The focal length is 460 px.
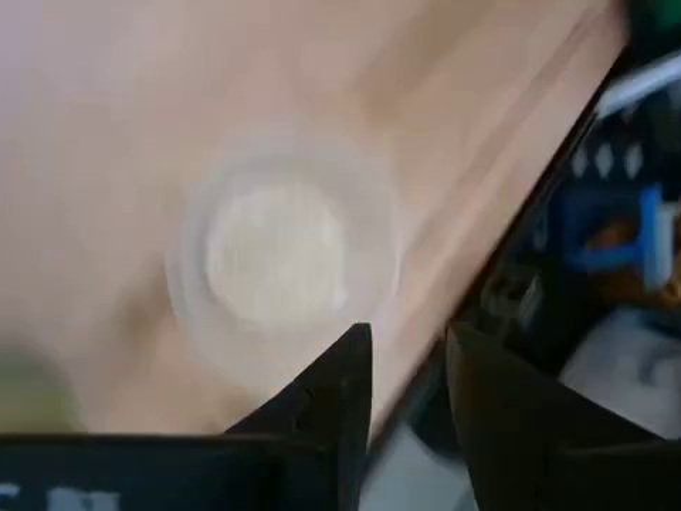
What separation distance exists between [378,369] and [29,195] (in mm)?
275

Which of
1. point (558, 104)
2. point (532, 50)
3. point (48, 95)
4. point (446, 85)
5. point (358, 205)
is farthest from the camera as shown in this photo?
point (558, 104)

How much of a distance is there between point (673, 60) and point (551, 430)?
683 millimetres

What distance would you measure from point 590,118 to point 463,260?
0.301 metres

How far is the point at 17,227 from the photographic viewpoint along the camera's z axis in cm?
22.8

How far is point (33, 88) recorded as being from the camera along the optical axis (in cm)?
22.5

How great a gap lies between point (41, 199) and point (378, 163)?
0.223 m

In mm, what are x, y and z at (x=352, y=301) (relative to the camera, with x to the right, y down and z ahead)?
(10, 35, 352)

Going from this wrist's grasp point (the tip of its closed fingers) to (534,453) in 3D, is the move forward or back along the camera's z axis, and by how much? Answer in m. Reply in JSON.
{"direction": "back", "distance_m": 0.048}

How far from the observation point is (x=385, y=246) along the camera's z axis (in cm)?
36.5

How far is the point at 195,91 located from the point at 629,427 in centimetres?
27.1

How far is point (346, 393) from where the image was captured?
0.229 ft

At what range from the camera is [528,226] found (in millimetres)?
501

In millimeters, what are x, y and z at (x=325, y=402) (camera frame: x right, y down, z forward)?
(-2, 22, 67)

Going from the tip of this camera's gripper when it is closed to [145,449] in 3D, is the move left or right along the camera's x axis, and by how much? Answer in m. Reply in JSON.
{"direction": "left", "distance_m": 0.031}

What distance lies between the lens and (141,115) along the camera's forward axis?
25.4cm

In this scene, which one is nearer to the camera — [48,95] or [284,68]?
[48,95]

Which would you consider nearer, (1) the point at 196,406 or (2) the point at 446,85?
(1) the point at 196,406

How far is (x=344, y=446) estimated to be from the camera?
6.3 cm

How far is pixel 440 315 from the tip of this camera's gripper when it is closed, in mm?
336

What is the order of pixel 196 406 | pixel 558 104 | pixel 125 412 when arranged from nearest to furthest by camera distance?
1. pixel 125 412
2. pixel 196 406
3. pixel 558 104

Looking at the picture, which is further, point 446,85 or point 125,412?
point 446,85

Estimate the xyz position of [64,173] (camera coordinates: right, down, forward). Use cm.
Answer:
(-13.8, -4.1, 23.7)

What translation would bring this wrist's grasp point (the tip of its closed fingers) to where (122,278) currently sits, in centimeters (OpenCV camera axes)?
(-13.6, -0.7, 15.1)

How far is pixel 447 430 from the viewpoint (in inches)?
17.83

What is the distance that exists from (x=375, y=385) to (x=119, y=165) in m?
0.258

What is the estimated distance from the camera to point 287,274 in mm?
314
